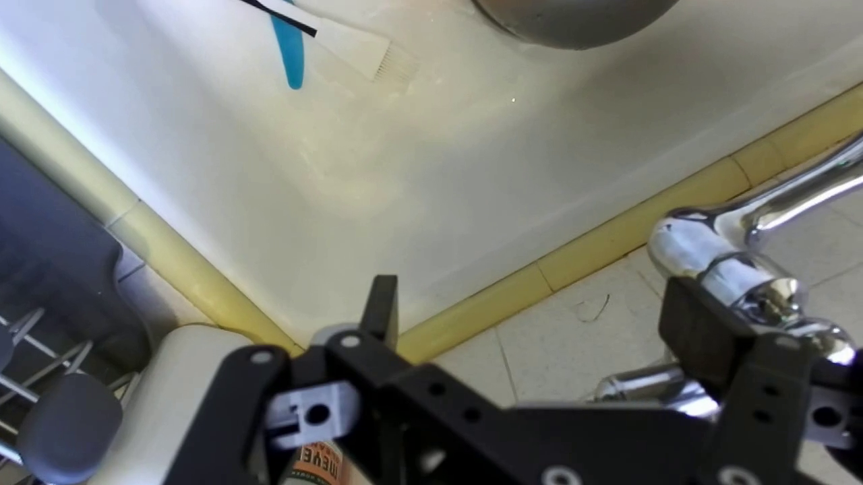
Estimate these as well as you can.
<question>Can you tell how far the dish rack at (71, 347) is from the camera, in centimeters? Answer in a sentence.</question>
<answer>From where the picture was taken, the dish rack at (71, 347) is about 30.1 cm away.</answer>
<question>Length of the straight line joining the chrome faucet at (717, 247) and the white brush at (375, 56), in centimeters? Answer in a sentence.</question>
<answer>The segment joining the chrome faucet at (717, 247) and the white brush at (375, 56) has a length of 33.6 cm.</answer>
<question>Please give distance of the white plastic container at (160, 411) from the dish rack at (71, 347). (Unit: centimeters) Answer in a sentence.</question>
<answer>The real-world distance between the white plastic container at (160, 411) and the dish rack at (71, 347) is approximately 7.8 cm.</answer>
